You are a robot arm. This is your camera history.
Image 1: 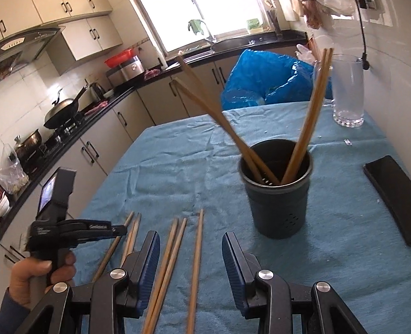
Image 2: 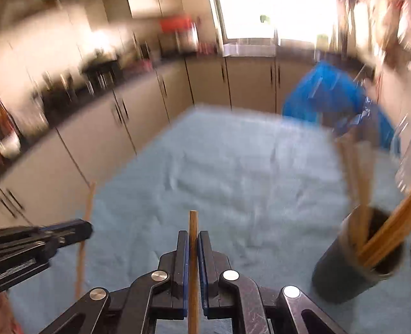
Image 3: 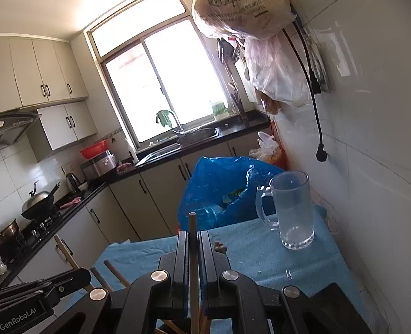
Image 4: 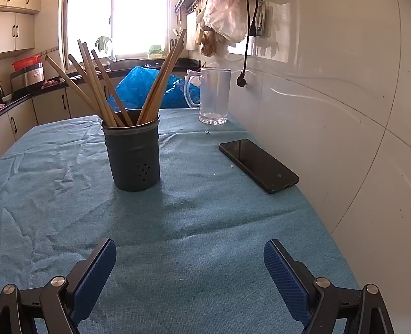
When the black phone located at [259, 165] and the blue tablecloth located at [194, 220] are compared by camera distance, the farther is the black phone.
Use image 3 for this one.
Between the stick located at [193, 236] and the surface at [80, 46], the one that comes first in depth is the stick located at [193, 236].
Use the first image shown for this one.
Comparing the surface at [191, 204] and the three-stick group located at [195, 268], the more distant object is the surface at [191, 204].
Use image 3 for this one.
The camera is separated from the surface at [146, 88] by 1940 millimetres.
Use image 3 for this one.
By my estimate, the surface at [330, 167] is 528 millimetres from the camera.
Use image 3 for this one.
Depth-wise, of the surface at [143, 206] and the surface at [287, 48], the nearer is the surface at [287, 48].
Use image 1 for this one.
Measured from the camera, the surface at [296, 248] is 212 millimetres away.
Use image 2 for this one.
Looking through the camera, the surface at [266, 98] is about 1365 millimetres away.
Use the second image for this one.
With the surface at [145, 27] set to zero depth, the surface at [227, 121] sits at -1078 millimetres.
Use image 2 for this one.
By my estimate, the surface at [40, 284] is 192 millimetres from the camera.
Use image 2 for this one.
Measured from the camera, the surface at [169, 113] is 1466 millimetres away.
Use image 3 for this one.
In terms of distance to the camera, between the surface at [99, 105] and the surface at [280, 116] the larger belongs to the surface at [99, 105].
